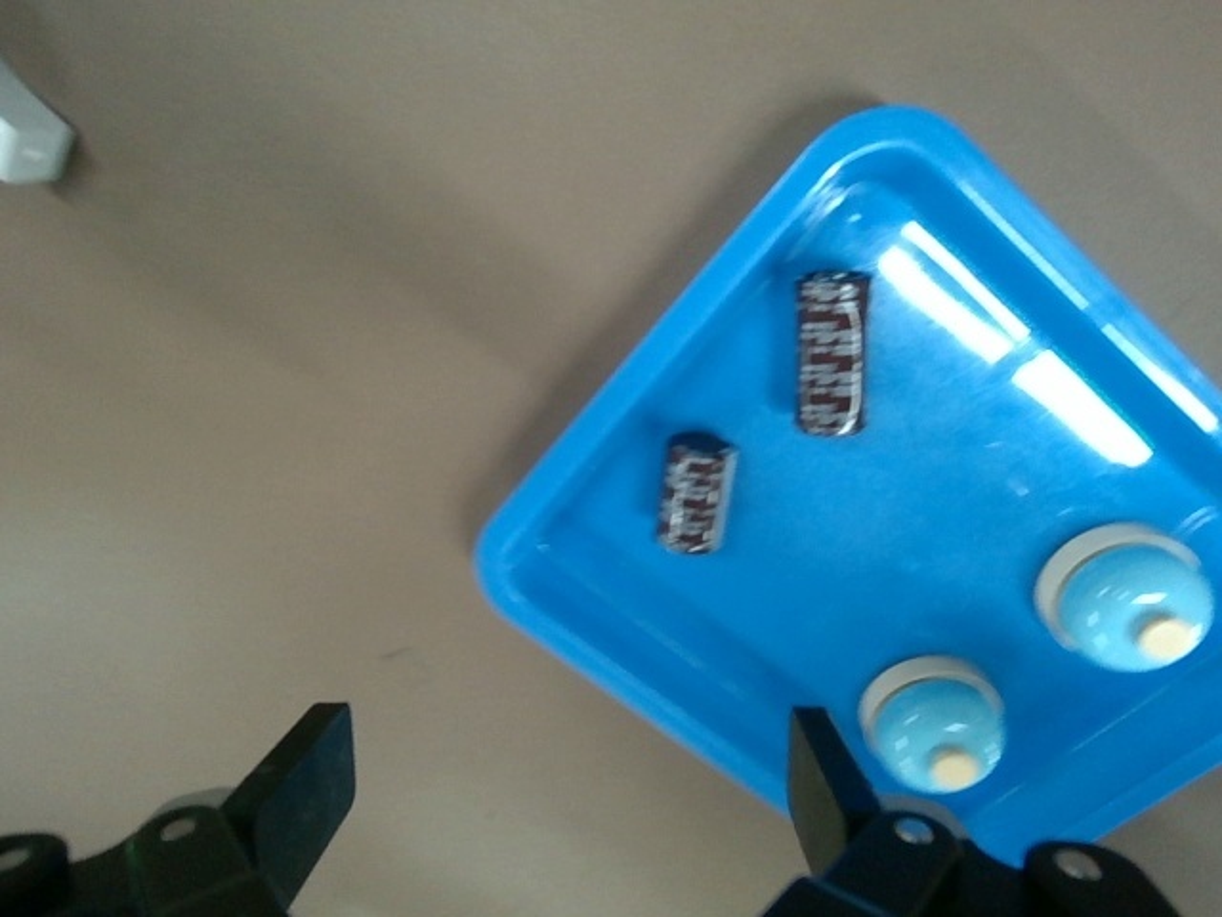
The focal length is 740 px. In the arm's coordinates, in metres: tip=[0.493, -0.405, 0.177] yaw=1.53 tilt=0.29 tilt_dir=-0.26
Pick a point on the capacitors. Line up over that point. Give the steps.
Capacitors: at (697, 493)
Going straight down, the gripper lands at: (619, 457)
Error right in the picture ≈ 0.034 m
Error up in the picture ≈ -0.005 m
Picture right, in the arm's axes = (cos(yaw), sin(yaw)) = (cos(1.53), sin(1.53)) = (0.041, 0.999)
Picture up, in the arm's axes = (-sin(yaw), cos(yaw)) = (-0.999, 0.041)
Move = error right * picture right + error up * picture up = 0.034 * (0.041, 0.999) + (-0.005) * (-0.999, 0.041) = (0.006, 0.034) m
Target = tip + move = (0.493, -0.405) + (0.006, 0.034) = (0.499, -0.371) m
Distance to move = sqrt(0.006^2 + 0.034^2) = 0.035 m
Lined up to begin with (within 0.02 m)? 0.035 >= 0.02, so no
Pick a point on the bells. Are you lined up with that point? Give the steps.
Bells: at (932, 721)
Going straight down, the gripper lands at: (619, 457)
Error right in the picture ≈ 0.144 m
Error up in the picture ≈ -0.118 m
Picture right, in the arm's axes = (cos(yaw), sin(yaw)) = (cos(1.53), sin(1.53)) = (0.041, 0.999)
Picture up, in the arm's axes = (-sin(yaw), cos(yaw)) = (-0.999, 0.041)
Move = error right * picture right + error up * picture up = 0.144 * (0.041, 0.999) + (-0.118) * (-0.999, 0.041) = (0.124, 0.139) m
Target = tip + move = (0.493, -0.405) + (0.124, 0.139) = (0.617, -0.266) m
Distance to move = sqrt(0.124^2 + 0.139^2) = 0.186 m
Lined up (within 0.02 m)? 0.186 >= 0.02, so no
